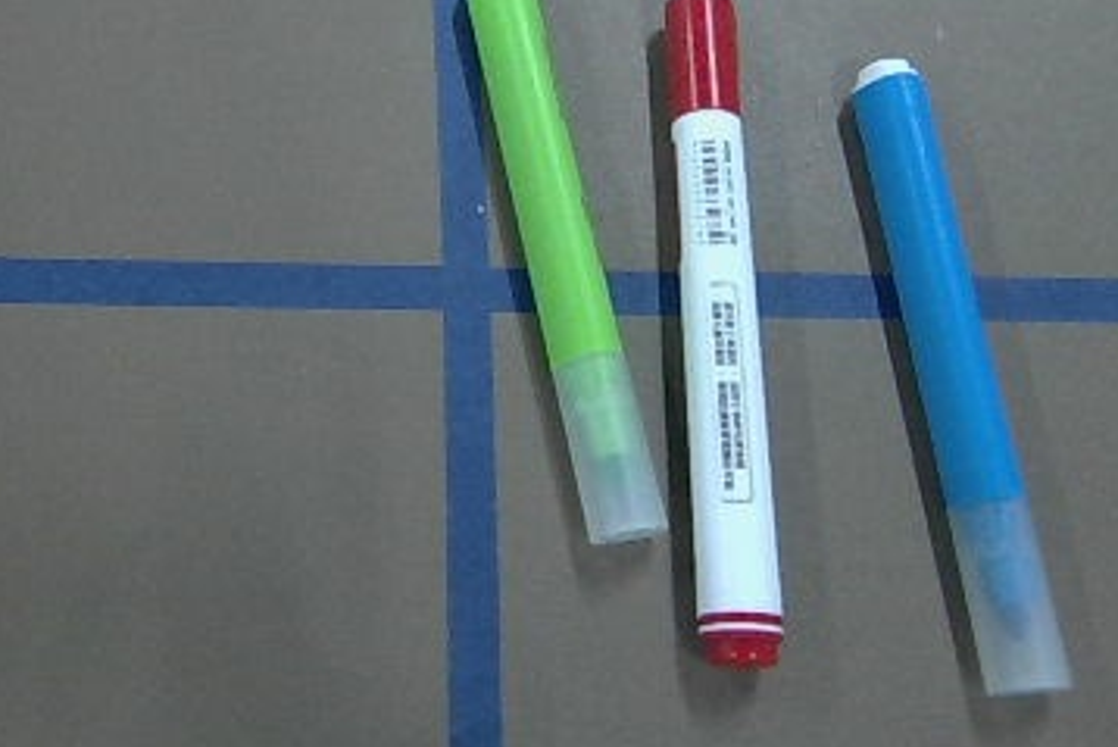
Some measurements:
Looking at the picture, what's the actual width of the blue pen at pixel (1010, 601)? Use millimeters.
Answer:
14 mm
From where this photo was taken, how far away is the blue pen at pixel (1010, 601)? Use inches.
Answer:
10.7 in
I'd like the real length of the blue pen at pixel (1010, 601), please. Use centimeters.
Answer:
13.0 cm
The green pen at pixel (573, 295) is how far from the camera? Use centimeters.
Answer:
29.3 cm
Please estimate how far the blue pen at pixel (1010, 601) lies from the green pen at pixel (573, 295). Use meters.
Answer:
0.099 m
